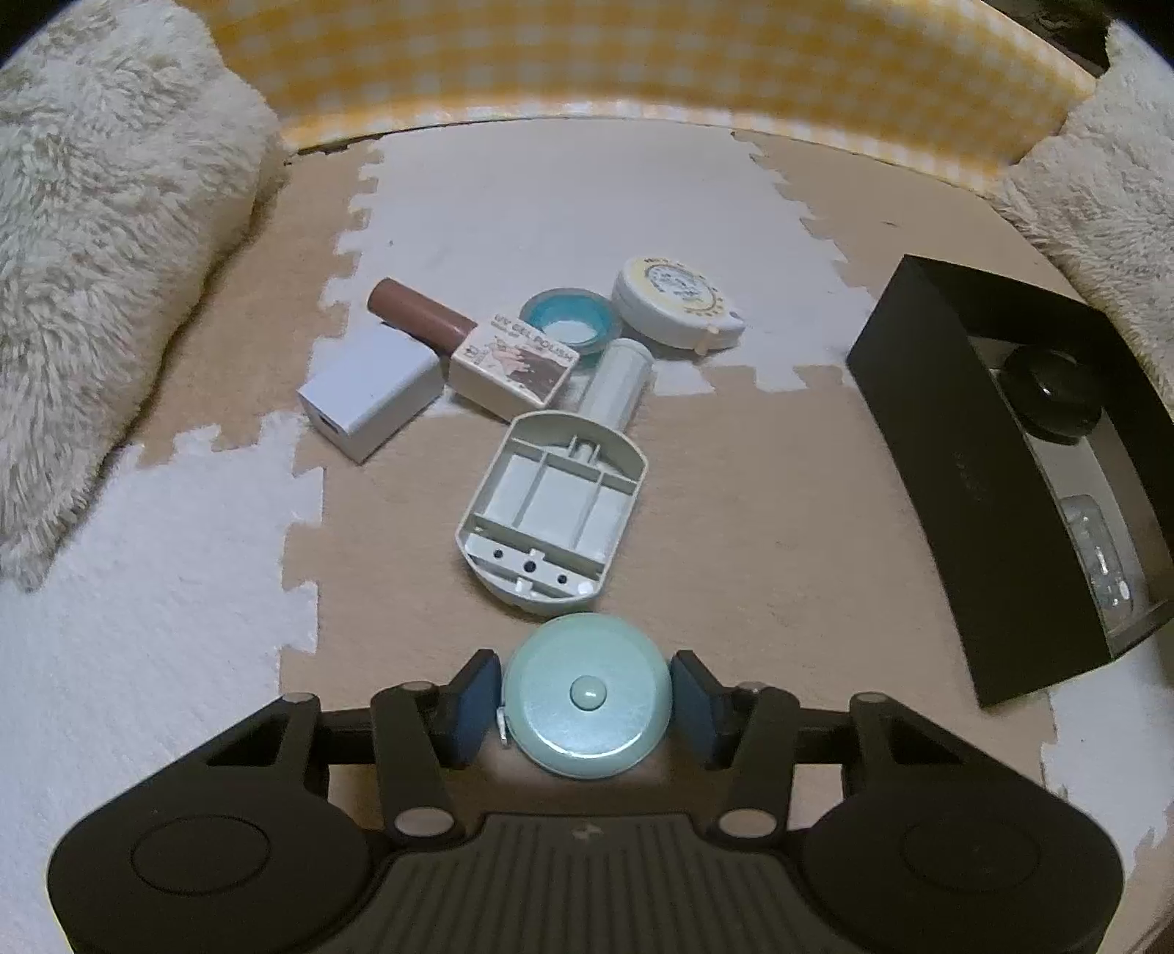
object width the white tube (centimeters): 1.8
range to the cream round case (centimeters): 21.1
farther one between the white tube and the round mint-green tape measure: white tube
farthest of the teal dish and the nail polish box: teal dish
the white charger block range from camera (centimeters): 18.2
